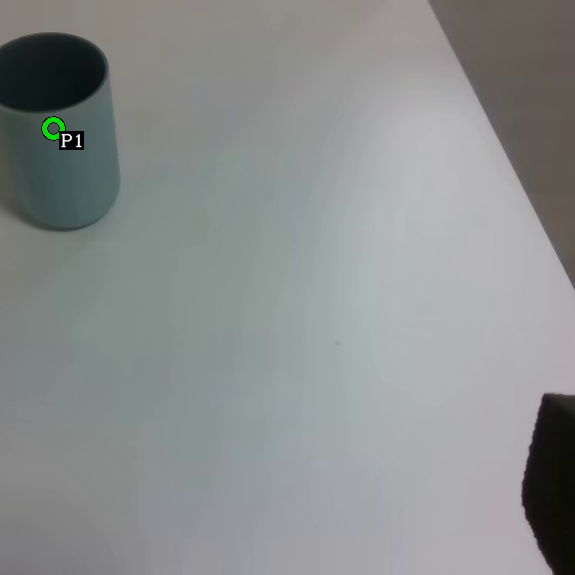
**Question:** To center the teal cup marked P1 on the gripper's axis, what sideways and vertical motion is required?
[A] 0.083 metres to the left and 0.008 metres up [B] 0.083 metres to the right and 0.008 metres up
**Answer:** A

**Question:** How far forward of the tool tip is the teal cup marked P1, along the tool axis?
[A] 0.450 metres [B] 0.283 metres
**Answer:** B

